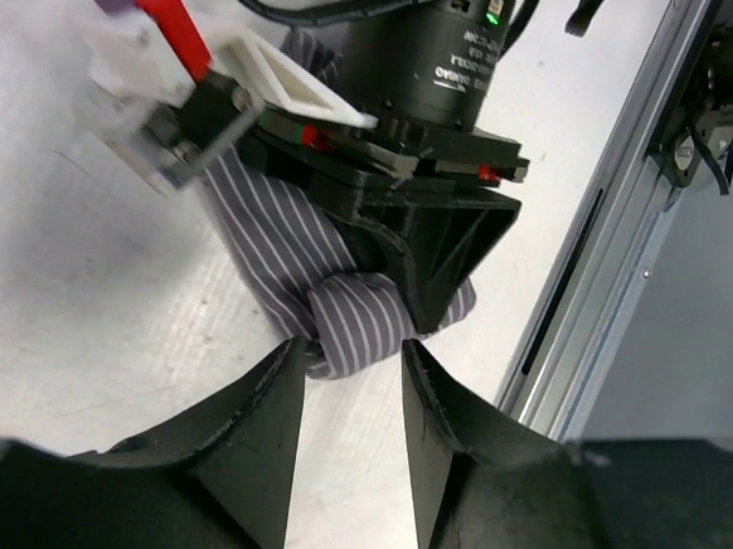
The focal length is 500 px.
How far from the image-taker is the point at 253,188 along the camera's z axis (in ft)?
0.738

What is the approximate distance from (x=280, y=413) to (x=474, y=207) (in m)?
0.130

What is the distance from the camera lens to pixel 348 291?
235 millimetres

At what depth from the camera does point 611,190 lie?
0.392m

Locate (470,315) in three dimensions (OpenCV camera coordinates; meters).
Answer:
(0.068, 0.027, 0.321)

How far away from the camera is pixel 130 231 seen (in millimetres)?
203

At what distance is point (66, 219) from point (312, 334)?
0.119 metres

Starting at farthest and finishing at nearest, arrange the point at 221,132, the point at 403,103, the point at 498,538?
the point at 403,103 > the point at 221,132 > the point at 498,538

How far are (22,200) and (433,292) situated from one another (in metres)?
0.172

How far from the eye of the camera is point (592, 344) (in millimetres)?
408

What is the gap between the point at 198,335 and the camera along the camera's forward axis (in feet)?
0.741

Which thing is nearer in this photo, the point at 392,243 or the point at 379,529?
the point at 392,243

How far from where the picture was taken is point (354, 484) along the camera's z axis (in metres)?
0.295

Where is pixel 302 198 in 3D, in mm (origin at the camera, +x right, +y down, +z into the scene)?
(-30, -36, 240)

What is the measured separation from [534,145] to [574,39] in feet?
0.250

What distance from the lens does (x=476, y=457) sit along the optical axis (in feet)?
0.209

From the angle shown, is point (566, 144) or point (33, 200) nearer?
point (33, 200)

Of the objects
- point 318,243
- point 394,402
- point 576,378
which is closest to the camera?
point 318,243

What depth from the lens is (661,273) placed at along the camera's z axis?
0.446 m

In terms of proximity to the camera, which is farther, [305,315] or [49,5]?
[305,315]

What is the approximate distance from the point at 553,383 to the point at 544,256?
0.360 ft

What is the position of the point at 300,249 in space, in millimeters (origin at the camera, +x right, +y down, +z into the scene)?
(-32, -12, 244)

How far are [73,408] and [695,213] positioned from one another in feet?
1.689
